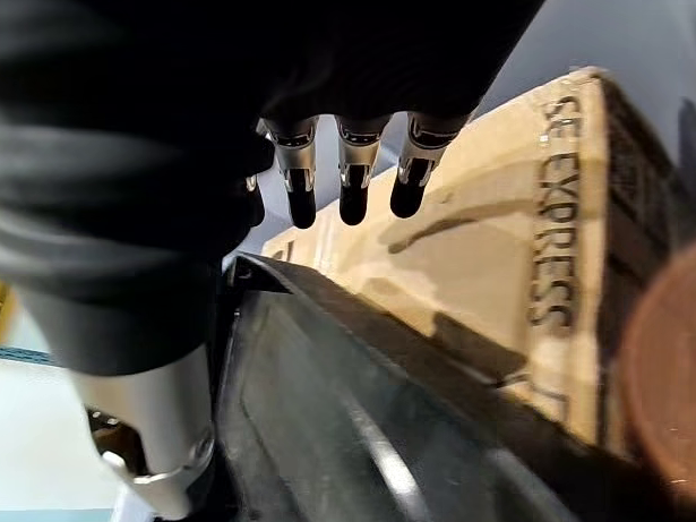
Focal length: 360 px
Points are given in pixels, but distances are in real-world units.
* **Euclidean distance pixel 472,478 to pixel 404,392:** 3 cm
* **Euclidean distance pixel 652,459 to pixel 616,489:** 2 cm
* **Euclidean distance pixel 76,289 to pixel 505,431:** 9 cm
